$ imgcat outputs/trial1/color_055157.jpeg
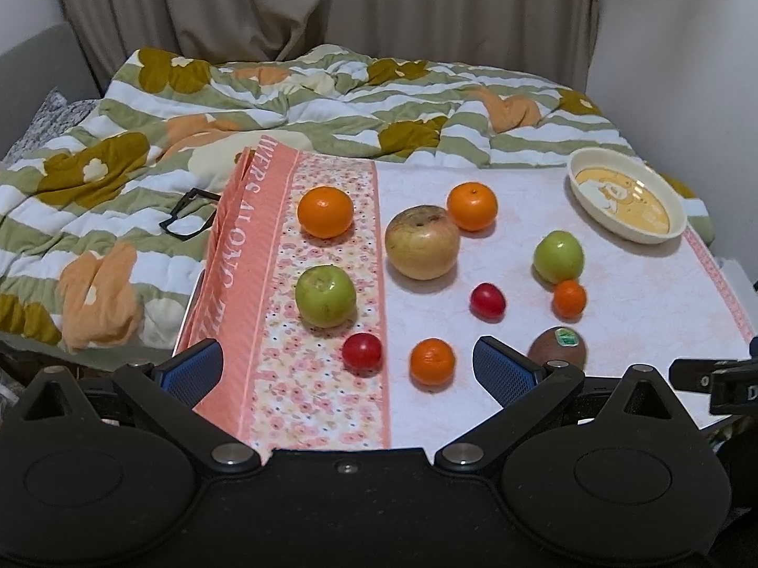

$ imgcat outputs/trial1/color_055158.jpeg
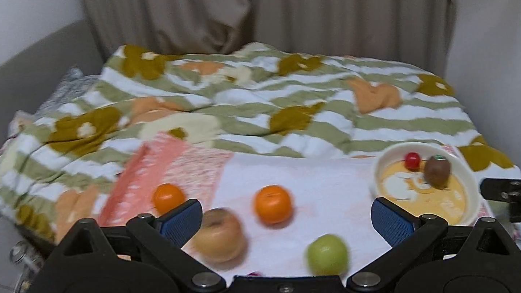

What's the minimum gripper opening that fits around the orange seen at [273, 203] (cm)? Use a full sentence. The estimated width of the orange seen at [273, 203] is 5.6 cm.
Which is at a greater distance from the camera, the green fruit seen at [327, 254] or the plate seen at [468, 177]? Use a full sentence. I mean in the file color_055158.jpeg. Between the plate seen at [468, 177] and the green fruit seen at [327, 254], the one that lies farther from the camera is the plate.
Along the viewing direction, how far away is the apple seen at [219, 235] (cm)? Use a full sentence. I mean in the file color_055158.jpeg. In camera coordinates, the apple seen at [219, 235] has a depth of 30.8 cm.
